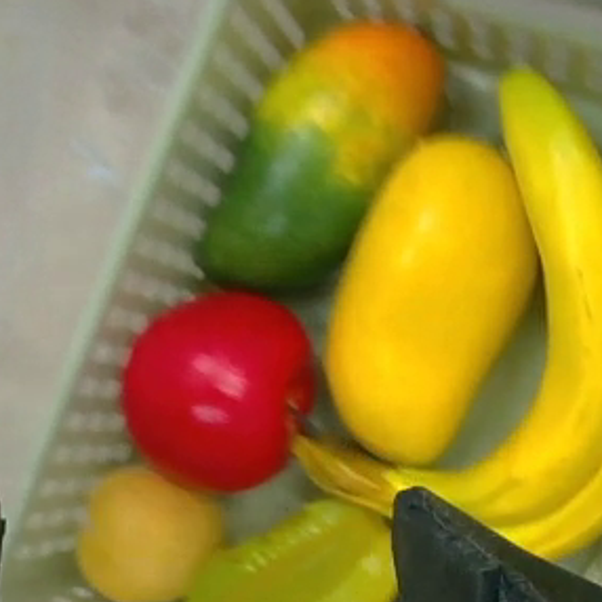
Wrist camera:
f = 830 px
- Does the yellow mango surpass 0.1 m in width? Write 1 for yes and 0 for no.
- 0
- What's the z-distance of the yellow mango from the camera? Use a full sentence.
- Looking through the camera, the yellow mango is about 0.288 m away.
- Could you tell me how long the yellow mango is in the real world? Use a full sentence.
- The actual length of the yellow mango is close to 0.112 m.
